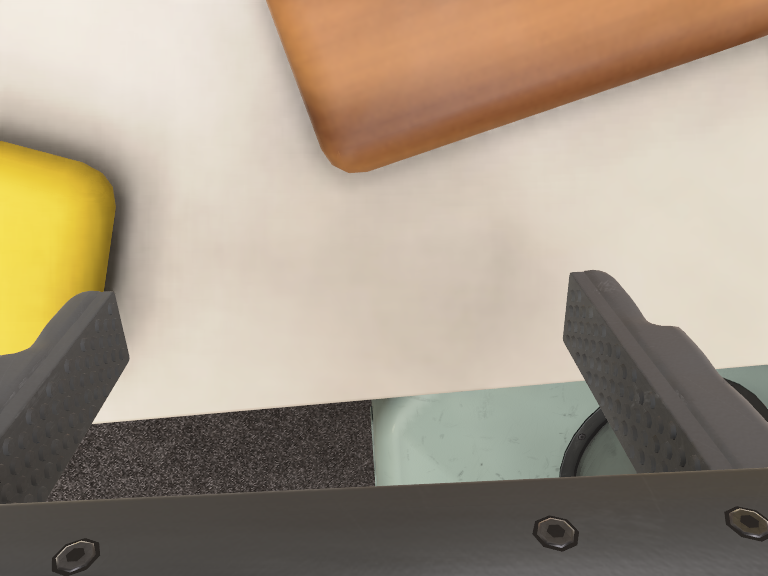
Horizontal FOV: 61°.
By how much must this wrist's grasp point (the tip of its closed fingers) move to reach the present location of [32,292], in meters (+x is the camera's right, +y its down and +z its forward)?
(-0.085, -0.006, 0.012)

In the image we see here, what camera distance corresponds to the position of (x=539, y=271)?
0.209 meters

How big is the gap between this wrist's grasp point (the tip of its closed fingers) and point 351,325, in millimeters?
50

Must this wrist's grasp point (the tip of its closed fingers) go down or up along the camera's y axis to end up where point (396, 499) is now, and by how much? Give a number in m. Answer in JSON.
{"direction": "down", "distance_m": 0.017}

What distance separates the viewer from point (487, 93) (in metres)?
0.165

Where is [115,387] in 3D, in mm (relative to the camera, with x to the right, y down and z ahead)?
(-90, 33, 218)

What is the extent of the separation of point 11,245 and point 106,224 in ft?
0.078

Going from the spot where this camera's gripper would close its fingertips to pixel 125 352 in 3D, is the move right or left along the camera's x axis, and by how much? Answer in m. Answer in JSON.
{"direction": "left", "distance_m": 0.055}

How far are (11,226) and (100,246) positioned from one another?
0.022 m

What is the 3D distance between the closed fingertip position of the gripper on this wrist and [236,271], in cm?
5.6

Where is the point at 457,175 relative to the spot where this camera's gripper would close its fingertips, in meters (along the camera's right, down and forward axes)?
(0.032, -0.041, 0.032)

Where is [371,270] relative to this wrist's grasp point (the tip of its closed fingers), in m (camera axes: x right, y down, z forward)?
(0.006, -0.013, 0.043)

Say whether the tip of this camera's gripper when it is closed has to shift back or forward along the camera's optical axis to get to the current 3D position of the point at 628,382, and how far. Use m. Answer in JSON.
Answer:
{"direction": "back", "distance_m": 0.038}

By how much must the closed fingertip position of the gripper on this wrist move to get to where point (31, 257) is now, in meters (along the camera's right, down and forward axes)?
(-0.083, -0.015, 0.008)

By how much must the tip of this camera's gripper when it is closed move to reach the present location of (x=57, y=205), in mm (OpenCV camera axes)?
(-75, -28, 4)

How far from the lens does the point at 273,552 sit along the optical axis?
2.66 inches

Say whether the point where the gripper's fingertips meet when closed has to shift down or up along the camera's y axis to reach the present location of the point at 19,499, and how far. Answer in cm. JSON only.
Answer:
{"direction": "down", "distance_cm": 3.0}

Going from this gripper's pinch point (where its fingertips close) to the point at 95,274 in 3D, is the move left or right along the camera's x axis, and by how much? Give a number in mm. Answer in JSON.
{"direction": "left", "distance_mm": 71}

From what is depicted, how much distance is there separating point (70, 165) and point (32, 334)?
48 millimetres

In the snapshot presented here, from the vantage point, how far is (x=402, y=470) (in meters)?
0.478
